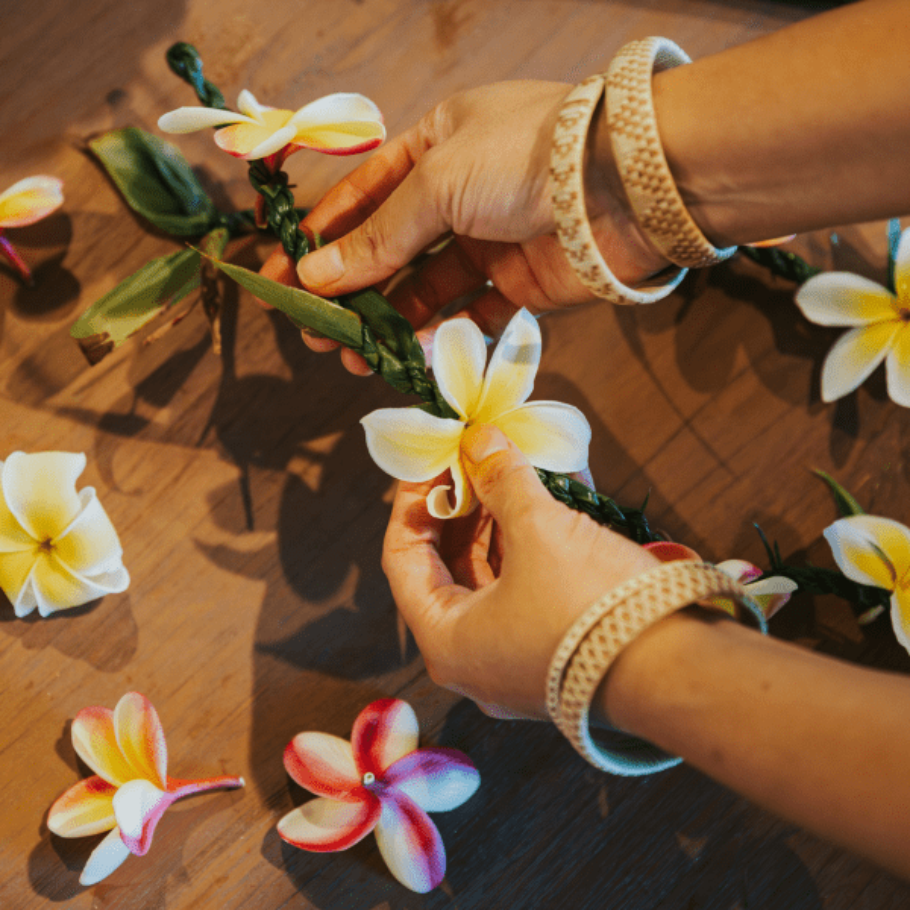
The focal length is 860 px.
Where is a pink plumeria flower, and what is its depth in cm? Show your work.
Pixel: (285, 128)
Edge pixels: (158, 125), (382, 125)
Apparent size = 382 − 158 = 224 px
Actual size ≈ 8.0 cm
Distance = focal length × actual size / apparent size = 860 × 8.0 / 224 = 30.7 cm
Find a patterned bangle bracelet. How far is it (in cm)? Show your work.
Pixel: (575, 207)
Edge pixels: (566, 97), (618, 301)
Apparent size = √((618 − 566)² + (301 − 97)²) = 211 px
Actual size ≈ 6.6 cm
Distance = focal length × actual size / apparent size = 860 × 6.6 / 211 = 26.9 cm
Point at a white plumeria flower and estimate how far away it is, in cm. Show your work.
Pixel: (476, 404)
Edge pixels: (373, 458), (531, 389)
Apparent size = √((531 − 373)² + (458 − 389)²) = 172 px
Actual size ≈ 5.7 cm
Distance = focal length × actual size / apparent size = 860 × 5.7 / 172 = 28.5 cm
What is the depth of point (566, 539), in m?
0.256
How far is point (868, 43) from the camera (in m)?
0.253
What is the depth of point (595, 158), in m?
0.289
